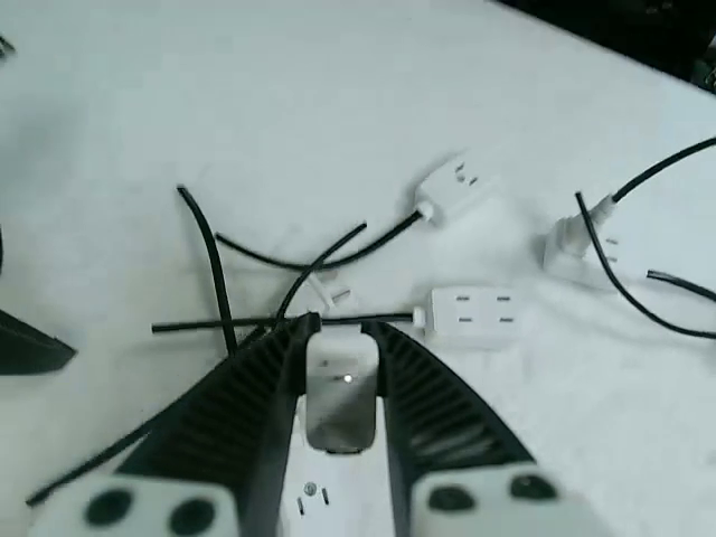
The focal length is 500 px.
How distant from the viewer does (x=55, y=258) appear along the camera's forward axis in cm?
28.1

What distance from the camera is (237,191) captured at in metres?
0.31

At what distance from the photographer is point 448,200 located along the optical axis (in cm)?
30.4

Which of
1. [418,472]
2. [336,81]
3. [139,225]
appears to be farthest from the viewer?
[336,81]

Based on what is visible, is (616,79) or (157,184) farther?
(616,79)

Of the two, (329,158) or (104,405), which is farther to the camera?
(329,158)

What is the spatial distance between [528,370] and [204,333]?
6.86 inches

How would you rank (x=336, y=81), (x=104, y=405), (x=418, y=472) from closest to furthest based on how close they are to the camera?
(x=418, y=472) < (x=104, y=405) < (x=336, y=81)

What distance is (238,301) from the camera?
10.94 inches

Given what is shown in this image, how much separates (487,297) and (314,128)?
163 millimetres

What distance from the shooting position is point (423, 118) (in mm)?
355

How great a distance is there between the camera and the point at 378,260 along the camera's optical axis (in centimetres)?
29.8

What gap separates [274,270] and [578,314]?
177 millimetres

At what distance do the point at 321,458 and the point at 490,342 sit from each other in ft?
0.35

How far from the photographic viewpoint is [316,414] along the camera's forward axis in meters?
0.12

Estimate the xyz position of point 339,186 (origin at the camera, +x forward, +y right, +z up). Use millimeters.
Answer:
(321, -18, 53)

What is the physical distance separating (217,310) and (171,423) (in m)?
0.19

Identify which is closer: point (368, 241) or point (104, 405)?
point (104, 405)

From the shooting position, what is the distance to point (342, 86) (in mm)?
363

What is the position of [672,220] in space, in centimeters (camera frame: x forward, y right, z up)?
(33.0, 19.9, 3.1)

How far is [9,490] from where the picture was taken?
224mm

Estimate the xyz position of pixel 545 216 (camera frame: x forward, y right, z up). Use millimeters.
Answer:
(323, 114, 34)

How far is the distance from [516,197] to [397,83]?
0.12 meters
